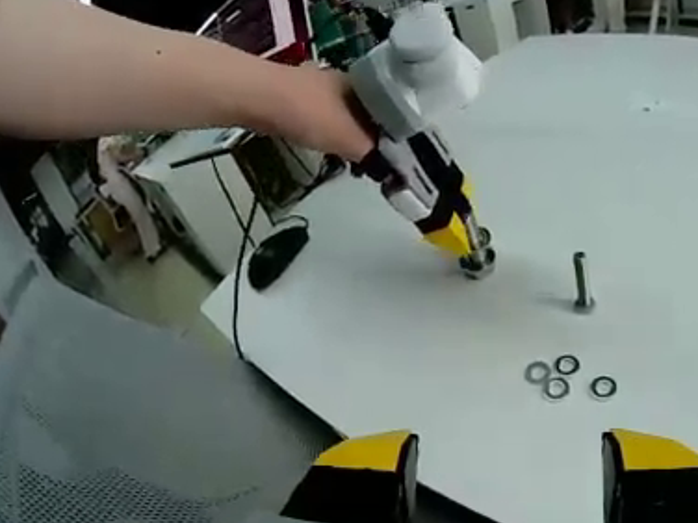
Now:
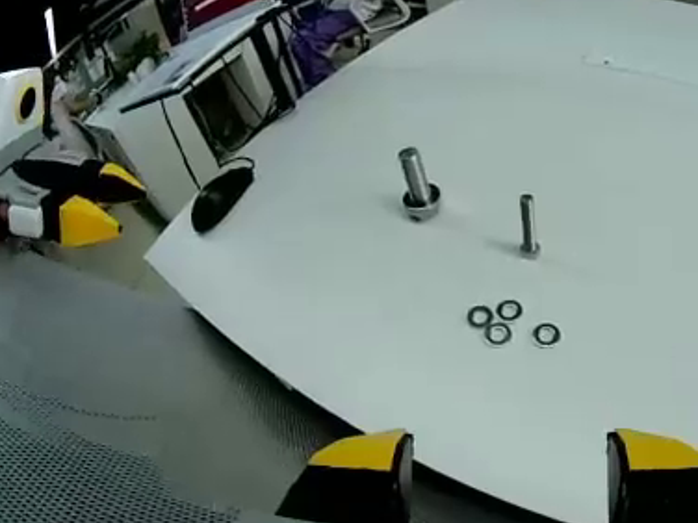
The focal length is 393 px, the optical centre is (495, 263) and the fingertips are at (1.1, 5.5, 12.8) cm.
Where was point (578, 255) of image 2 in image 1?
[631, 306]
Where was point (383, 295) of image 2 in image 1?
[442, 354]
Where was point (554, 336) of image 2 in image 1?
[611, 388]
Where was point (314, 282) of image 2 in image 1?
[374, 341]
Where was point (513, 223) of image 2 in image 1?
[567, 279]
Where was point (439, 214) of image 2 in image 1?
[494, 273]
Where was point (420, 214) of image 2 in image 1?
[477, 274]
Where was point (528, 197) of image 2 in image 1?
[581, 255]
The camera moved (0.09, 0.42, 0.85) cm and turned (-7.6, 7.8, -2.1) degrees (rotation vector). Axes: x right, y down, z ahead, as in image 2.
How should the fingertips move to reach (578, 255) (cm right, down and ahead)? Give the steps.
In image 1: (631, 306)
Lens distortion: small
Without the rotation = (631, 306) rotated by (7.6, -7.8, 2.1) degrees = (572, 257)
Shift in x = 572 - 578 = -6 px, too small to triangulate
Depth by eye ~ 31.0 cm
Right of the camera = (x - centre x) * depth / focal length = (578 - 495) * 31.0 / 393 = 6.5 cm
Down from the camera = (y - centre y) * depth / focal length = (255 - 263) * 31.0 / 393 = -0.6 cm
Offset = (right, down, depth) - fingertips = (6.5, -0.6, 31.0) - (1.1, 5.5, 12.8) = (5.4, -6.1, 18.2) cm
If I closed now, would that point be between the fingertips? no
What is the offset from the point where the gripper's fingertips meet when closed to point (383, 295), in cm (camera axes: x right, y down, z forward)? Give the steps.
In image 1: (442, 354)
Lens distortion: small
Without the rotation = (442, 354) rotated by (7.6, -7.8, 2.1) degrees = (385, 299)
Shift in y = 299 - 295 = 4 px, too small to triangulate
Depth by eye ~ 30.6 cm
Right of the camera ~ -9.0 cm
Down from the camera ~ 2.6 cm
Offset = (right, down, depth) - fingertips = (-9.0, 2.6, 30.6) - (1.1, 5.5, 12.8) = (-10.1, -2.9, 17.8) cm
If I closed now, would that point be between the fingertips? no
